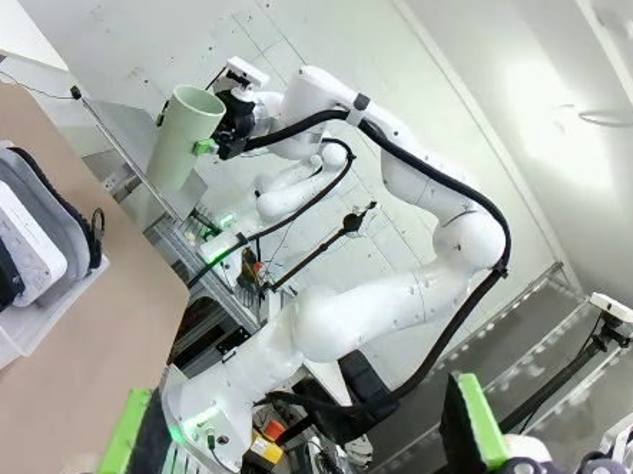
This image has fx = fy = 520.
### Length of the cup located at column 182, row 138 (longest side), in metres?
Looks like 0.178 metres.

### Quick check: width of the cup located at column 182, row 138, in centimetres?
It measures about 8.5 centimetres.

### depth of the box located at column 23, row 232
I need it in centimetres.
Approximately 50.4 centimetres.

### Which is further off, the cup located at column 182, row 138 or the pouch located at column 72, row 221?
The farther one is the cup.

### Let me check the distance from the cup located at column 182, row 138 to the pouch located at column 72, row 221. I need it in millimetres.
245 millimetres or so.

